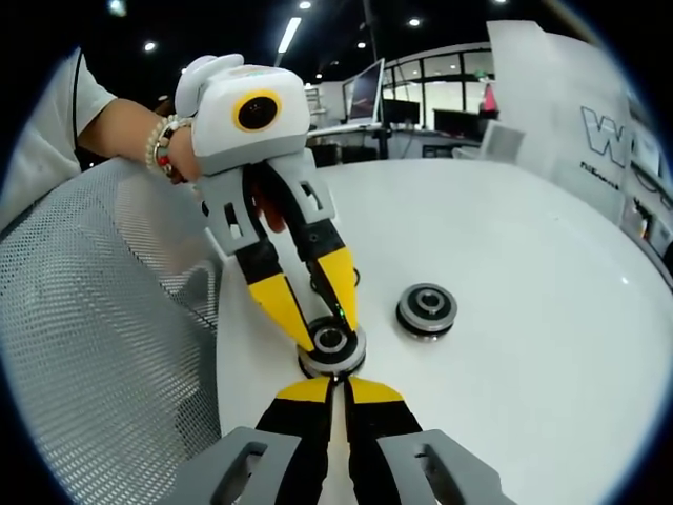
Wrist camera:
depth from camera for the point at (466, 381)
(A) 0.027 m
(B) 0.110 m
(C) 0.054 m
(B) 0.110 m
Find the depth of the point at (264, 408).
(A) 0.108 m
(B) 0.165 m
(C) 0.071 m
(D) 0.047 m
(A) 0.108 m
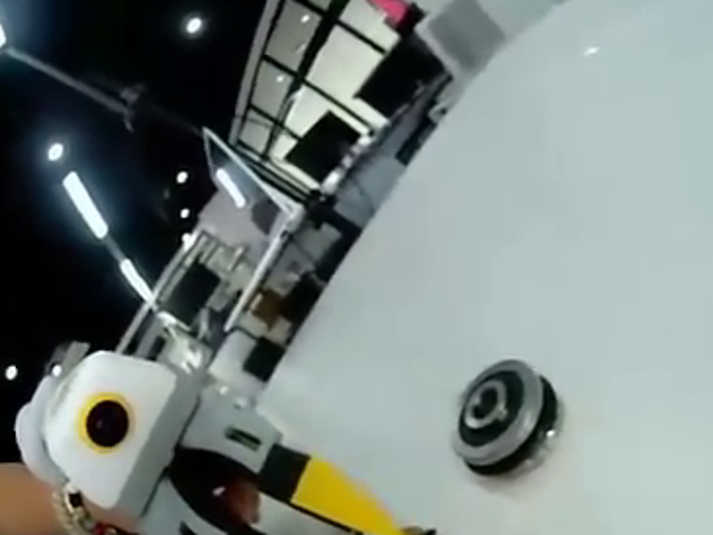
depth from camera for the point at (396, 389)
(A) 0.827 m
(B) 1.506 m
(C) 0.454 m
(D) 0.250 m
(D) 0.250 m
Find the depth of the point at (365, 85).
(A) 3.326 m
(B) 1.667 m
(A) 3.326 m
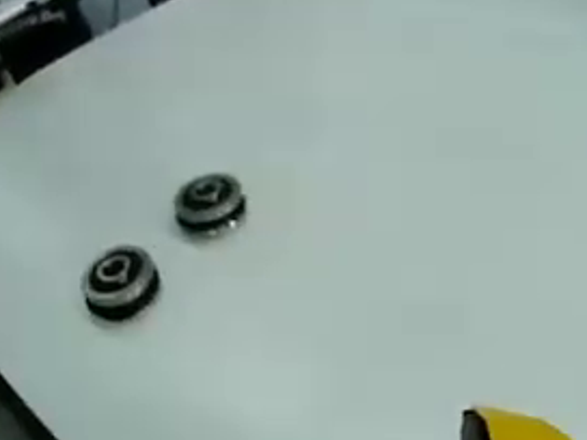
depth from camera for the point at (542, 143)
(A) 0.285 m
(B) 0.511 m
(A) 0.285 m
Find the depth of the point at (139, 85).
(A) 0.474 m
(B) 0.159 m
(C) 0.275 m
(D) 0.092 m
(A) 0.474 m
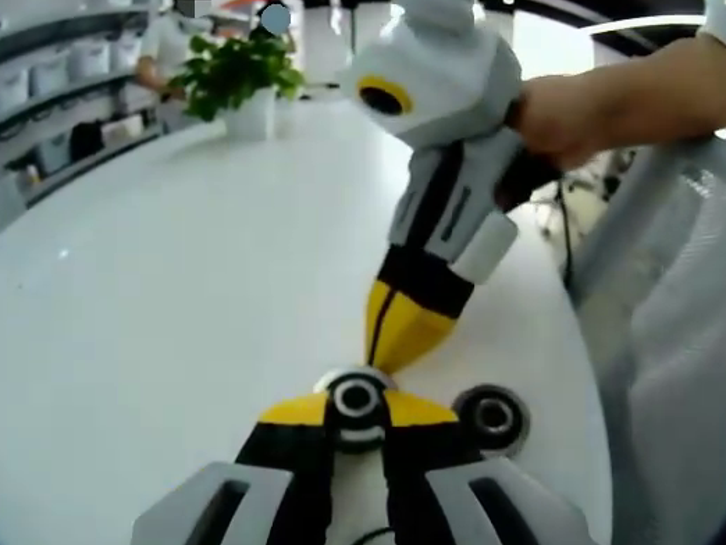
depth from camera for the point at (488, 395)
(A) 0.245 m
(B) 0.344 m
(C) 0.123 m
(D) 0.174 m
(C) 0.123 m
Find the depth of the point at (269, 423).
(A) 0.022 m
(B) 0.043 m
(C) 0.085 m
(C) 0.085 m
